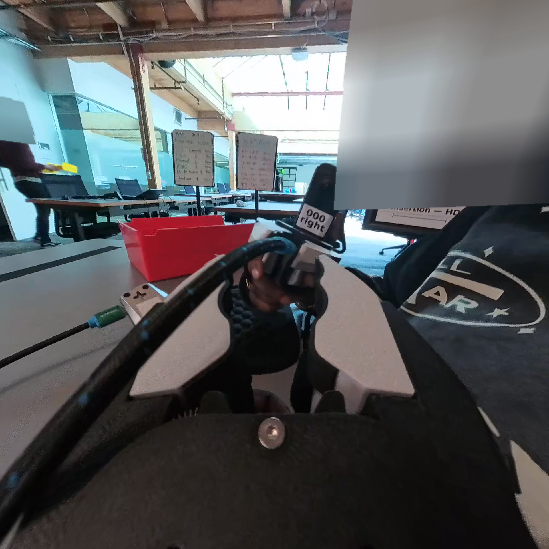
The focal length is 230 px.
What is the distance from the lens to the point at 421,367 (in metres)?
0.066

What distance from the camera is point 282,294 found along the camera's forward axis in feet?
0.742

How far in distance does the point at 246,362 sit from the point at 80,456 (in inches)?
7.38

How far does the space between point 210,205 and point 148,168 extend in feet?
4.120

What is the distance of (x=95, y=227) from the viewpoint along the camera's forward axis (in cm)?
253.6

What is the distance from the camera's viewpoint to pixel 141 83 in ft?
12.655

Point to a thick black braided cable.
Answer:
(166, 309)

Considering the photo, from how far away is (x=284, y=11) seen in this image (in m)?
3.106

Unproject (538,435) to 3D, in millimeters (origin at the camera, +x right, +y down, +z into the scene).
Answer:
(104, 64, 91)

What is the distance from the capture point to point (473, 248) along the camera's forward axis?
17.8 centimetres

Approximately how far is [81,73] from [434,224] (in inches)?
250.82

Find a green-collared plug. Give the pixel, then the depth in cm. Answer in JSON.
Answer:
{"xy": [107, 316], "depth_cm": 26.0}

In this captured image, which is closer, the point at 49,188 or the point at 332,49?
the point at 49,188

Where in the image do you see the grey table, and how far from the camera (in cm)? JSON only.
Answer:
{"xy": [59, 297], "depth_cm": 38.0}

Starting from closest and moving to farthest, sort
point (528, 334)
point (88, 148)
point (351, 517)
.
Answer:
1. point (351, 517)
2. point (528, 334)
3. point (88, 148)

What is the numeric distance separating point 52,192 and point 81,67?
11.668ft

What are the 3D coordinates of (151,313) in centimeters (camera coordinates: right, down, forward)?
(-3.9, 1.2, 7.2)

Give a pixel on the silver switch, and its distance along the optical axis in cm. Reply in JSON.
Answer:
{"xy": [142, 300], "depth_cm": 27.7}

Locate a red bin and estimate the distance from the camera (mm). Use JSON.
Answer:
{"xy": [184, 243], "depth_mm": 460}

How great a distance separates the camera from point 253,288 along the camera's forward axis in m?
0.235

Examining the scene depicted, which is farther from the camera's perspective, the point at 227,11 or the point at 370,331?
the point at 227,11

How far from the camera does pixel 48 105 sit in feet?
13.883
